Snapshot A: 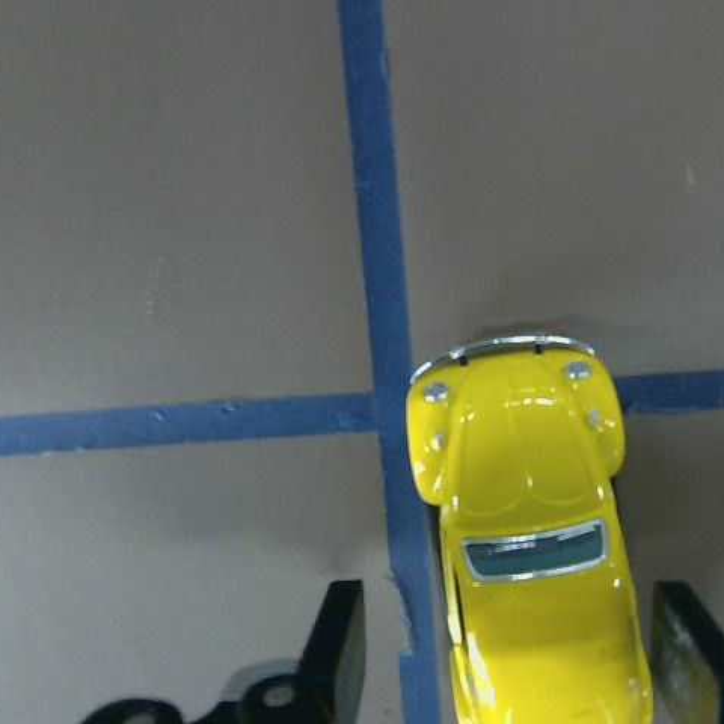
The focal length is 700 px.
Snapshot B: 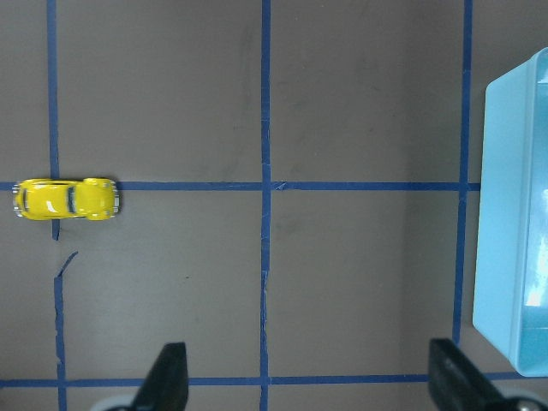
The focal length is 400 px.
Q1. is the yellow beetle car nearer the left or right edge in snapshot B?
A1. left

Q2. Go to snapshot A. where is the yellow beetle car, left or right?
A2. right

